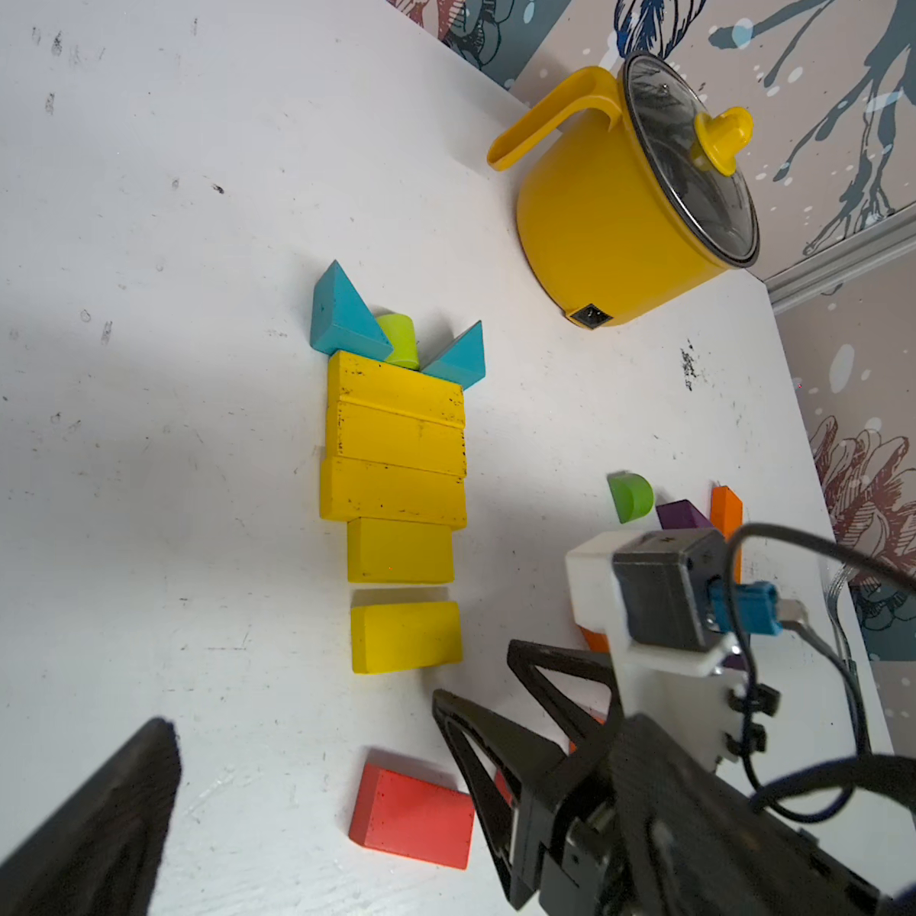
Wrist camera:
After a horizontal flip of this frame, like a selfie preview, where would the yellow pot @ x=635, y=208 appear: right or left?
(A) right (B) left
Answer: B
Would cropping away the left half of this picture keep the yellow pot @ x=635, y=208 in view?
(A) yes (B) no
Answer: A
